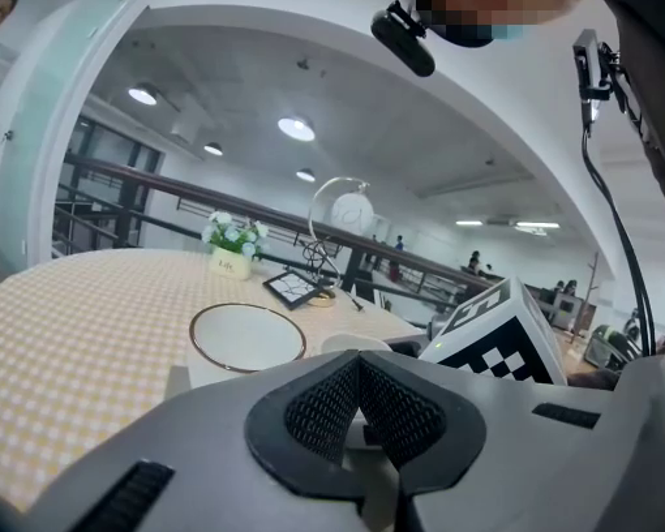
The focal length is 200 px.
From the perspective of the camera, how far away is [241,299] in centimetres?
44.7

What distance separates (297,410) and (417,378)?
48 mm

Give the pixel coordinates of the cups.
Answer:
(350,343)

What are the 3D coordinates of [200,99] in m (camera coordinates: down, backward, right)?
(-3.217, -2.825, -2.729)

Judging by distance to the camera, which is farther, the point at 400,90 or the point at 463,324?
the point at 400,90

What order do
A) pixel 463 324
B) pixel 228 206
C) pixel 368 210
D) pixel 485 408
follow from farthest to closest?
pixel 228 206
pixel 368 210
pixel 463 324
pixel 485 408

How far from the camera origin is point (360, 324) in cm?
52.6

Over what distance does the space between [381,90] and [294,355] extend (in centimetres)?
319.3

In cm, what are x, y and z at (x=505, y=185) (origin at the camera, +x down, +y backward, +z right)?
(-158.8, -289.5, 342.3)

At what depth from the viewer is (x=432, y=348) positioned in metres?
0.107

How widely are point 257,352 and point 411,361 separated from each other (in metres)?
0.273

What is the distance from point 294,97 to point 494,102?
10.106 feet

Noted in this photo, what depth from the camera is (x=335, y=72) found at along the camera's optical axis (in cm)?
197.3

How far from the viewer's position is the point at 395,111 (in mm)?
2398

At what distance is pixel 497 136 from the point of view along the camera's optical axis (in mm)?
1008

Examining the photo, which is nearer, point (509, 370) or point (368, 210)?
point (509, 370)

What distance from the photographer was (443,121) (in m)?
2.193

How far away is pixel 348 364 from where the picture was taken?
0.306 ft
